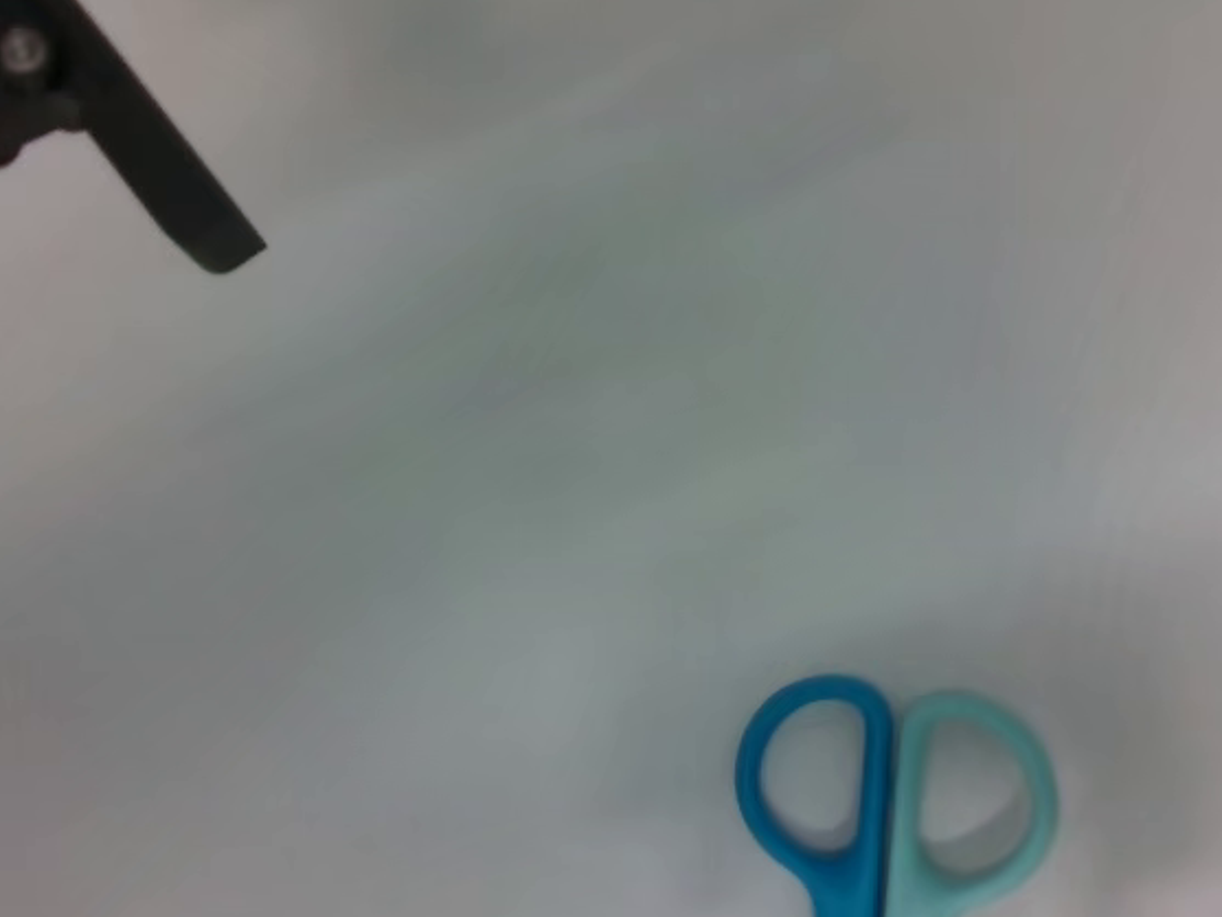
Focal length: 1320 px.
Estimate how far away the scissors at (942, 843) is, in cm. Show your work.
True size ≈ 4.7 cm
Edges: (760, 843), (1049, 843)
Apparent size = 1049 − 760 = 289 px
Depth = focal length × true size / apparent size = 1320 × 4.7 / 289 = 21.5 cm
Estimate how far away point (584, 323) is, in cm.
25.0
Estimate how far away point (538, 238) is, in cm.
25.4
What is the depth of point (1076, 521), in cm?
22.7
